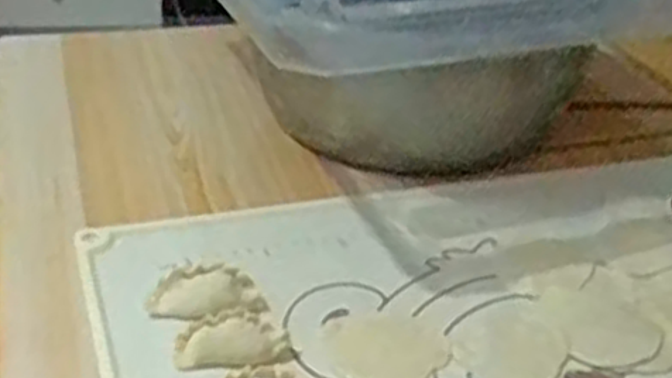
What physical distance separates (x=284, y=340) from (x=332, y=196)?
6.89 inches

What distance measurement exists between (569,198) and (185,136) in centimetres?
27.4

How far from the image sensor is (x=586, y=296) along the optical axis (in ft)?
1.87

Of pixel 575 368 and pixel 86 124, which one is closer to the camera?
pixel 575 368

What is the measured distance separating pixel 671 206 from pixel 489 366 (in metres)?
0.20

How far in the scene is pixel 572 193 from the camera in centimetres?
67.9

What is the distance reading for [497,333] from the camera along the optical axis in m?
0.55

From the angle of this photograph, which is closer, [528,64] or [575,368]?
[575,368]

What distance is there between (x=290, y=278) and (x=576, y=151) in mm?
256

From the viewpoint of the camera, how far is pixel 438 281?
60.2cm

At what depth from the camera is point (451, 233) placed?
637mm

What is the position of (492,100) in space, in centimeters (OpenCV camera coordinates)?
(10.3, -5.8, 67.3)

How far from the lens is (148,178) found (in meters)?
0.69

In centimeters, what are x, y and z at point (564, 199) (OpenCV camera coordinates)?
(15.0, 0.7, 67.2)

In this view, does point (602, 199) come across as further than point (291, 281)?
Yes

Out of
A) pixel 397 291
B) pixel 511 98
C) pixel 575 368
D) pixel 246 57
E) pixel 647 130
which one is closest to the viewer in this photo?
pixel 575 368

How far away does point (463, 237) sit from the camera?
0.63m

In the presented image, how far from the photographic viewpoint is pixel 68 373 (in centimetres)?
50.9

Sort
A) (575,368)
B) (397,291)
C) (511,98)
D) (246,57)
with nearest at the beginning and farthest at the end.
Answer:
(575,368) → (397,291) → (511,98) → (246,57)

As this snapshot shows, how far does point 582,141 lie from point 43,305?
0.40 m

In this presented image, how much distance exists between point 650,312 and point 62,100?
466mm

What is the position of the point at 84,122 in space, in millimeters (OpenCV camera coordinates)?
(-191, -51, 757)

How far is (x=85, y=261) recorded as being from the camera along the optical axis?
59.1 cm
